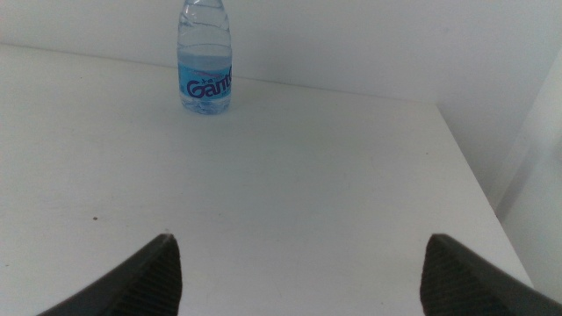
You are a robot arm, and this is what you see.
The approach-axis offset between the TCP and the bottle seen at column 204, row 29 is 38 cm.
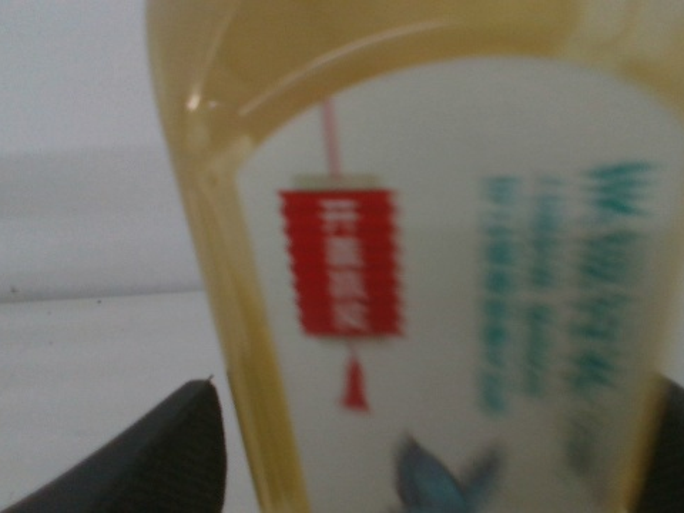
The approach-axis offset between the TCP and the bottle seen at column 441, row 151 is 14 cm.
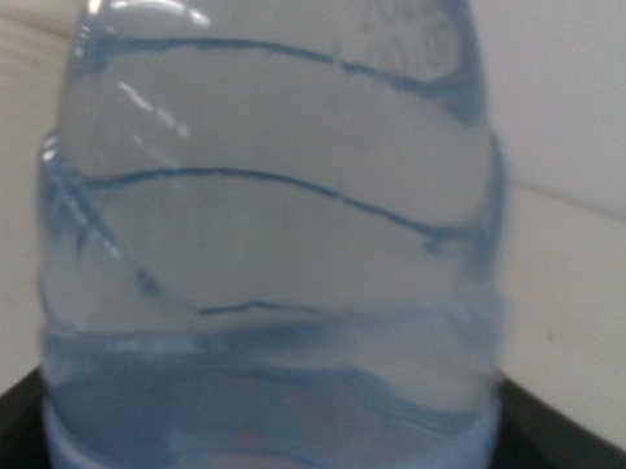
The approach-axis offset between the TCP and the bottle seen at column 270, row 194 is 19 cm.
